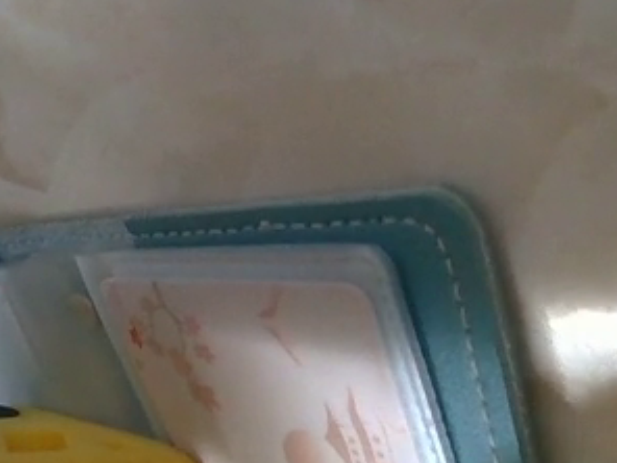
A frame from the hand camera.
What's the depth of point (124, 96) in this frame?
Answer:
around 11.4 centimetres
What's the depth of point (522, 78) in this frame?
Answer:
around 7.8 centimetres
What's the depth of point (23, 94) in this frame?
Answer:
around 12.9 centimetres
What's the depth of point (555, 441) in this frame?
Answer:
around 9.3 centimetres
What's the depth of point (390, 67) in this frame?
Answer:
around 8.6 centimetres
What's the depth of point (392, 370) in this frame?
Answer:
around 9.8 centimetres
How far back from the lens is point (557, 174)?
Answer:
around 7.9 centimetres
